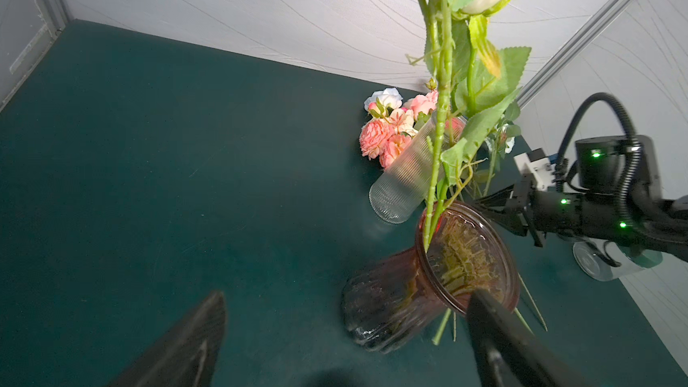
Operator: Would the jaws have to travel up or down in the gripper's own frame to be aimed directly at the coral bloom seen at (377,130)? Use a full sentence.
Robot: For pointing at the coral bloom seen at (377,130), the required vertical shift in the tool frame is down.
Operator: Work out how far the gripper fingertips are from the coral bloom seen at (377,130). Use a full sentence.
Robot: Distance from the claw tips to the coral bloom seen at (377,130) is estimated at 42.4 centimeters.
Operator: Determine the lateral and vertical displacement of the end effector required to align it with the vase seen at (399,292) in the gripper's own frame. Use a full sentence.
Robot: The in-plane displacement from the gripper axis to the vase seen at (399,292) amounts to 5.4 centimeters right and 14.8 centimeters down.
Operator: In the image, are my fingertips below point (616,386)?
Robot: No.
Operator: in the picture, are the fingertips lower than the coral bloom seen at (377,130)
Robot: Yes.
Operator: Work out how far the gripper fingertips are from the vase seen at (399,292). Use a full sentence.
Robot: Distance from the claw tips to the vase seen at (399,292) is estimated at 19.9 centimeters.
